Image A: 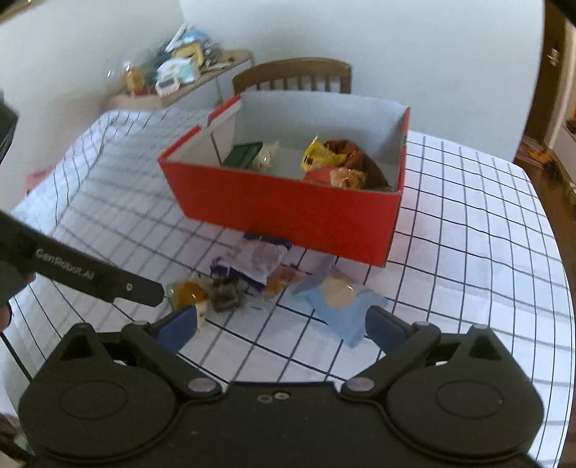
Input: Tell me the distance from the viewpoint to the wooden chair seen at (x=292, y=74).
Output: 87.2 cm
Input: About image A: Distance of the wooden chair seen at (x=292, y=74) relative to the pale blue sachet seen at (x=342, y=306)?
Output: 94.4 cm
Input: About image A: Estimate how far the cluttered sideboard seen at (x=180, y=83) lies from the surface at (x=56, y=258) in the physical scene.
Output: 96.1 cm
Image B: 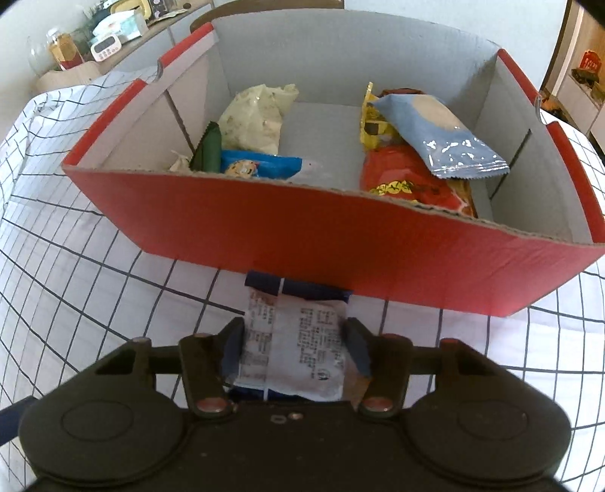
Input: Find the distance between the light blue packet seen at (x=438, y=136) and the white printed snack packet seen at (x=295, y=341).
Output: 13.2 cm
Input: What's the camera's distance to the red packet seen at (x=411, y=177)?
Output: 13.7 cm
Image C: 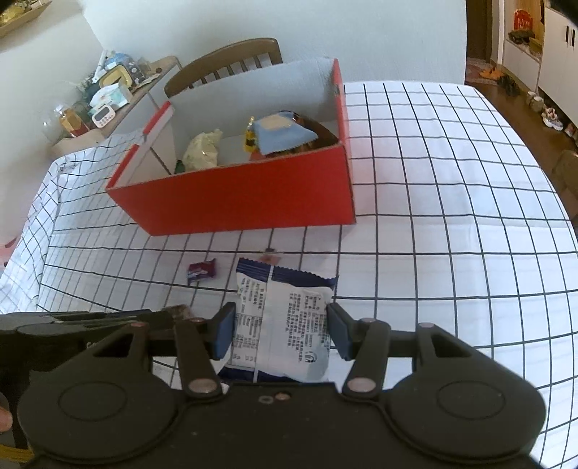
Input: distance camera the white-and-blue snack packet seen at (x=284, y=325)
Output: 13.3 cm
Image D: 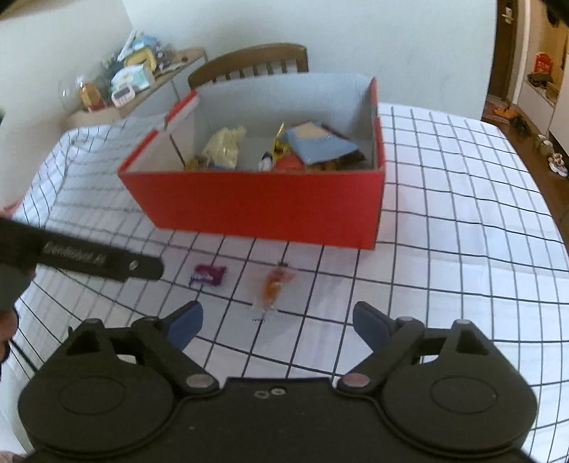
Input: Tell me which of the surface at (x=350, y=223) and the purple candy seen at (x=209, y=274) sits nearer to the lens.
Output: the surface at (x=350, y=223)
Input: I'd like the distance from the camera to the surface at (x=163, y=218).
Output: 31.4 cm
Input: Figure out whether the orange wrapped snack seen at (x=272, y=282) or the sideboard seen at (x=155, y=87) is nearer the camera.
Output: the orange wrapped snack
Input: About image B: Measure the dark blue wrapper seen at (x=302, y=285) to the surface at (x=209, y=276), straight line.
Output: 6.9 cm
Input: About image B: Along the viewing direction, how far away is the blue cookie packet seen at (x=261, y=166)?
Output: 18.5 cm
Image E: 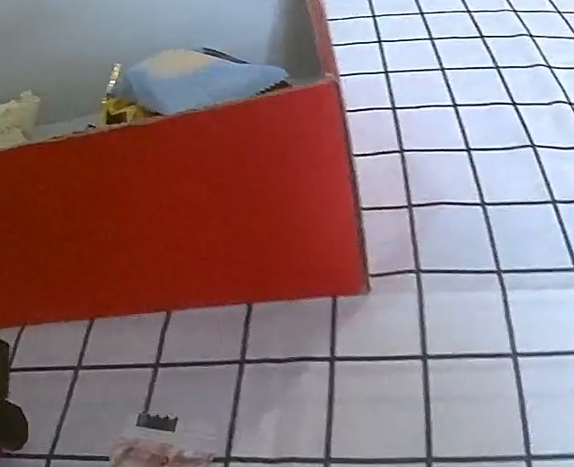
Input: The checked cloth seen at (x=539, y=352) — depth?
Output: 26.2 cm
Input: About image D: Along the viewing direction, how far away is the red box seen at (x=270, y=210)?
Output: 24.5 cm
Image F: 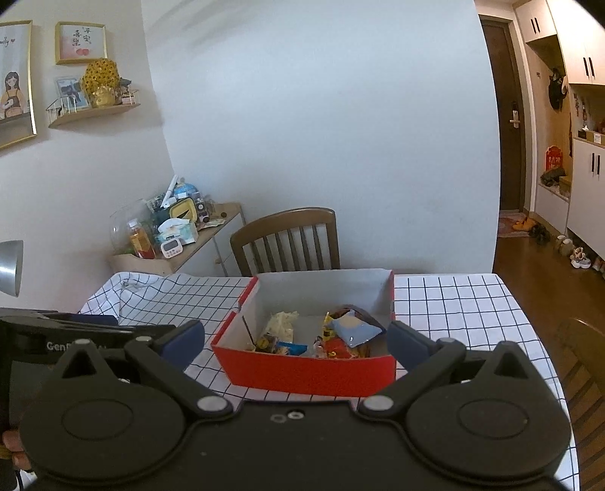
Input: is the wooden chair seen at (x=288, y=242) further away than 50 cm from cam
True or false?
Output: true
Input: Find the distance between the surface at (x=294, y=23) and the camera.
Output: 90.2 cm
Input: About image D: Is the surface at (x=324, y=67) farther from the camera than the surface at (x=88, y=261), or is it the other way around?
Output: the surface at (x=324, y=67)
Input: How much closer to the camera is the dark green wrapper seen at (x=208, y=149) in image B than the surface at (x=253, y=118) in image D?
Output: 19.6 cm
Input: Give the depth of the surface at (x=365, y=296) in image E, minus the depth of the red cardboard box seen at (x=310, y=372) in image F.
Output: -8.0 cm
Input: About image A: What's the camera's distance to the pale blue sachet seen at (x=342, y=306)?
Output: 25.1 cm
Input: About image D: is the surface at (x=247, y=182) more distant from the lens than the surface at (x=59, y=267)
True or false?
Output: true
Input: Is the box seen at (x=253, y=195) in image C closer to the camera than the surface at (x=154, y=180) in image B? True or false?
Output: false
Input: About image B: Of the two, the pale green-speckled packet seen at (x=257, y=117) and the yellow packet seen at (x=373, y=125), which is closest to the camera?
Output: the yellow packet
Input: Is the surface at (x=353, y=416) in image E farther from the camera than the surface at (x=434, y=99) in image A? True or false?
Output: false
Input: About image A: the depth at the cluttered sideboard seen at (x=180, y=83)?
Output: 80.4 cm
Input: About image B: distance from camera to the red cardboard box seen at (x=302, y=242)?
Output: 11.7 cm
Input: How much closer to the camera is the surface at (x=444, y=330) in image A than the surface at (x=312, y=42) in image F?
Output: 71.3 cm
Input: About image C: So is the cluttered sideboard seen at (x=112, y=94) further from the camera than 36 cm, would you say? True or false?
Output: true
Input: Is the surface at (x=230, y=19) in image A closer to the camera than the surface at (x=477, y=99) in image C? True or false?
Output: false
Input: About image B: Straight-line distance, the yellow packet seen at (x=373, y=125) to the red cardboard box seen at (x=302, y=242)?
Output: 10.7 cm
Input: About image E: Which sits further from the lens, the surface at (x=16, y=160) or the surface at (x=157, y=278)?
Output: the surface at (x=157, y=278)
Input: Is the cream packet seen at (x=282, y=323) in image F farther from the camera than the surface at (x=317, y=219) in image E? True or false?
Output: true
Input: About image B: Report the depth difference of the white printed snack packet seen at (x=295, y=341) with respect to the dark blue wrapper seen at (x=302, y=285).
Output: -3.5 cm
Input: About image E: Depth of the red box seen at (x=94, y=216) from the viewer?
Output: 25.9 cm
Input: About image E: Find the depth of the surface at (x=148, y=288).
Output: 29.3 cm
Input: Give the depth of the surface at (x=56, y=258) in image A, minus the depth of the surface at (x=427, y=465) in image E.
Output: -13.0 cm
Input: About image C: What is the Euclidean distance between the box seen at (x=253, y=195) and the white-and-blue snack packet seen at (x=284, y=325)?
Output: 15.1 cm
